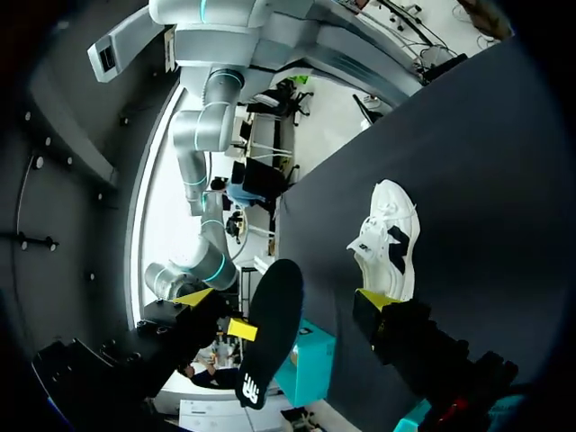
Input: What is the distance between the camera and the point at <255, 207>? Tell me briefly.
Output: The depth of the point at <255, 207> is 344.0 cm.
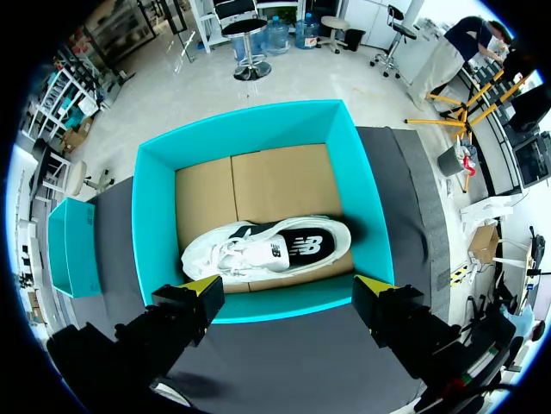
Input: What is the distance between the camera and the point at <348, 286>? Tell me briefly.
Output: The depth of the point at <348, 286> is 24.9 cm.
